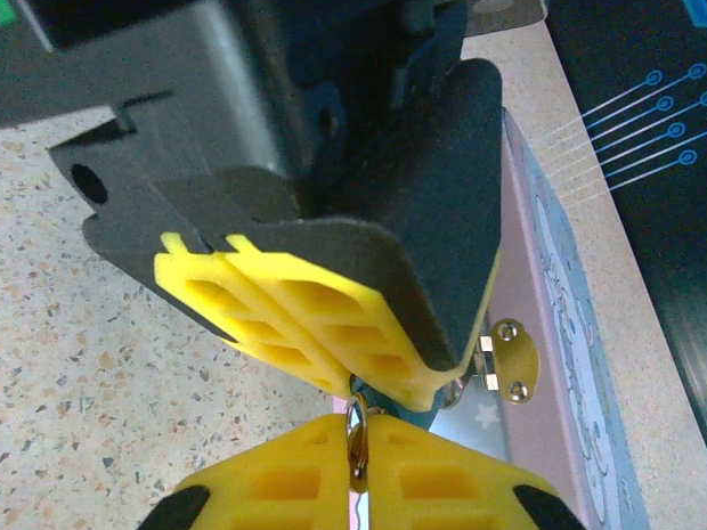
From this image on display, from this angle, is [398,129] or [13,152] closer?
[398,129]

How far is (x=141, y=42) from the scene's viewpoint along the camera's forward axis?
3.5 centimetres

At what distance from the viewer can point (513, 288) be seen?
129 millimetres

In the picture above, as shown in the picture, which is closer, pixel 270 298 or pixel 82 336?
pixel 270 298

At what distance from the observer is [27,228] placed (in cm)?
14.0

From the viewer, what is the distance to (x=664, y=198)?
1.810 feet

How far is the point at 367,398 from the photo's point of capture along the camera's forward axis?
95 mm

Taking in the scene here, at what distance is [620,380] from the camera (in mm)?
407

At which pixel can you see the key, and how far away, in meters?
[357, 433], 0.081 meters

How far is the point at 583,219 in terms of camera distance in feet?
1.57

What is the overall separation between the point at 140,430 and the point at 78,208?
0.256 ft

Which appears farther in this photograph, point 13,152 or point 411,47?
point 13,152

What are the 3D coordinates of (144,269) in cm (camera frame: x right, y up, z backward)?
(-3.3, -0.1, -6.9)

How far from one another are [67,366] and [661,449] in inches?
19.58

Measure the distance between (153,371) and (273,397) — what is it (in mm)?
47

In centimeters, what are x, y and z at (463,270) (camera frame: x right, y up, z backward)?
(1.6, -0.1, -6.4)

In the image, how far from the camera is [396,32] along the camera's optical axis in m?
0.06
